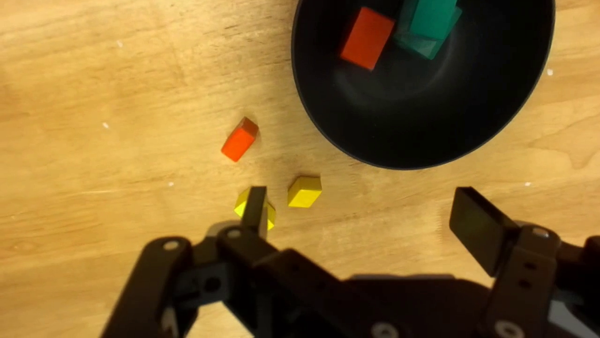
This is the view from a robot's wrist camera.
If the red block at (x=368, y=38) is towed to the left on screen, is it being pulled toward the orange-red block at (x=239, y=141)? Yes
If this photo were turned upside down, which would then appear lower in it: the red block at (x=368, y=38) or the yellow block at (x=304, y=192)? The red block
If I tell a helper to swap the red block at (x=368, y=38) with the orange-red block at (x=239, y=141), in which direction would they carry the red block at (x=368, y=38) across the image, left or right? Left
